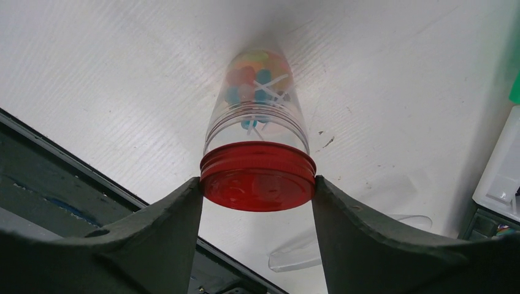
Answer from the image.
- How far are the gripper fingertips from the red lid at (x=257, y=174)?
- 26 millimeters
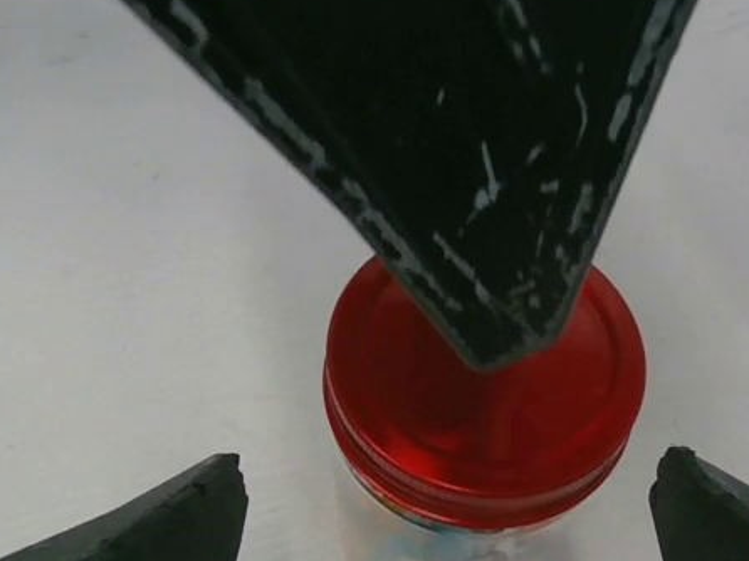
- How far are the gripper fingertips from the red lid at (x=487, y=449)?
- 23 millimeters
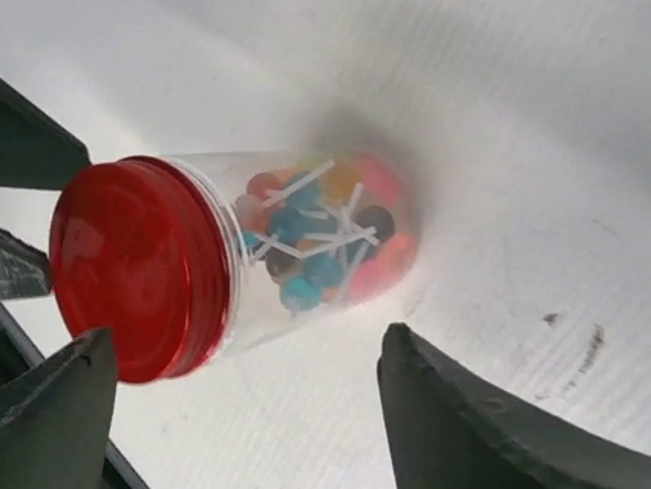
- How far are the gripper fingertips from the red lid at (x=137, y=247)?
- 40 millimeters
